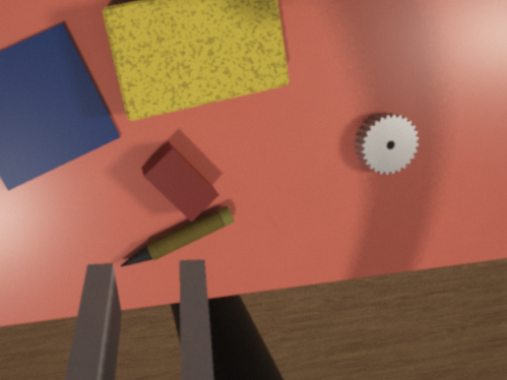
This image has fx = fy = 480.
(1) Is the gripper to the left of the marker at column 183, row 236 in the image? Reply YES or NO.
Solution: YES
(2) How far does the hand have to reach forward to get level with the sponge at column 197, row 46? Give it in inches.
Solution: 8.5in
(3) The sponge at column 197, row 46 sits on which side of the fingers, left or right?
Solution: Right
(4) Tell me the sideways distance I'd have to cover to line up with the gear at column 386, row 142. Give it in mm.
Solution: Right by 168mm
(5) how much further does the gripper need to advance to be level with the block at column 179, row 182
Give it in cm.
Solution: 18.9cm
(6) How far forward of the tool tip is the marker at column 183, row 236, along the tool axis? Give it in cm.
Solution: 18.2cm
